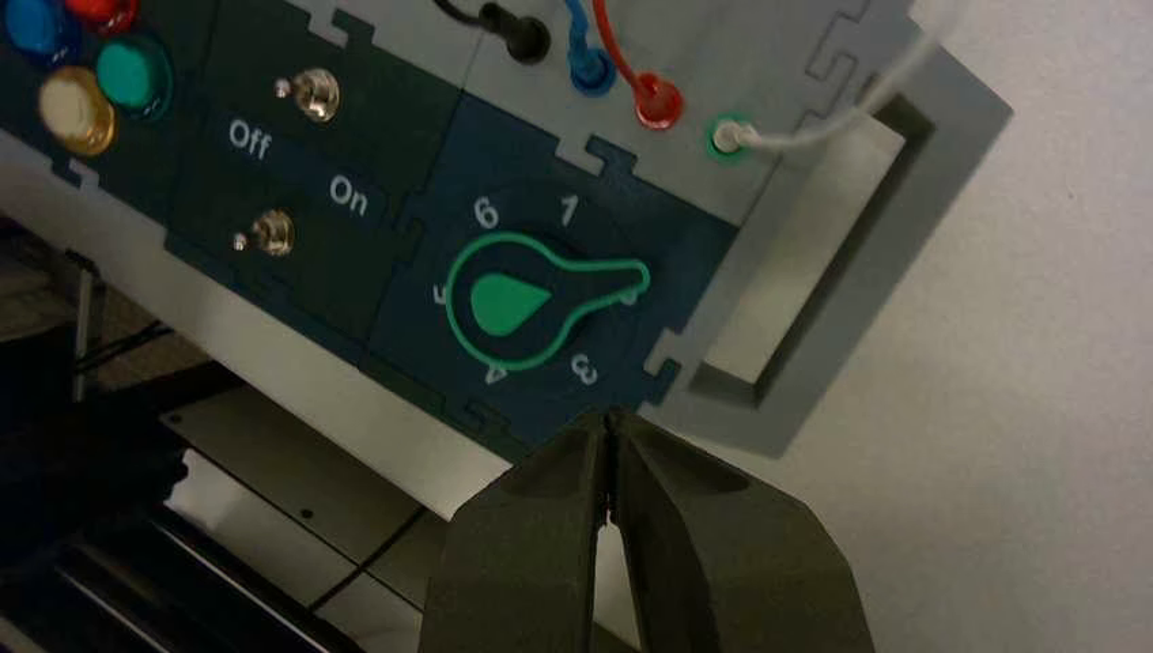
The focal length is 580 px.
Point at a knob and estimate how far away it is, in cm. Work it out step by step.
Position in the image: (524, 304)
Endpoints: (528, 369), (554, 252)
Size in pixels = √((554 - 528)² + (369 - 252)²) = 120 px
Actual size ≈ 3.8 cm
Depth = focal length · actual size / size in pixels = 580 · 3.8 / 120 = 18.4 cm
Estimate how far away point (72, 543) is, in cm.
34.1
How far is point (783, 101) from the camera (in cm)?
16.7
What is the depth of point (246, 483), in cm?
47.5
